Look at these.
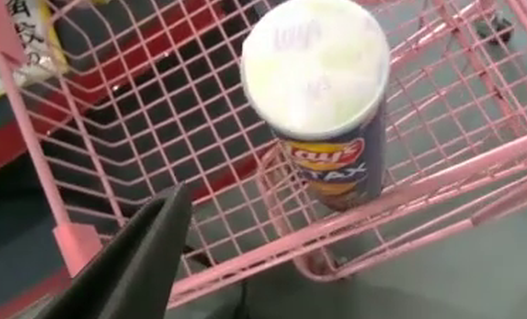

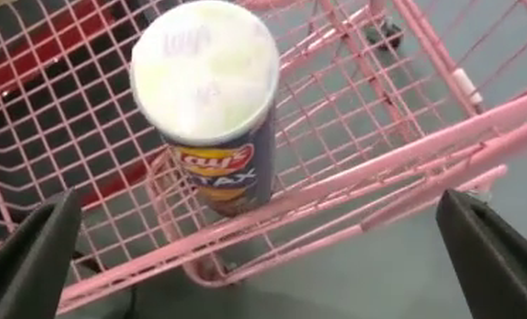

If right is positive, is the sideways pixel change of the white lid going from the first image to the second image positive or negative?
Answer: Negative
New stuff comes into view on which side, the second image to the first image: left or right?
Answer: Left
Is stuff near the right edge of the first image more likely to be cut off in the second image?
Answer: No
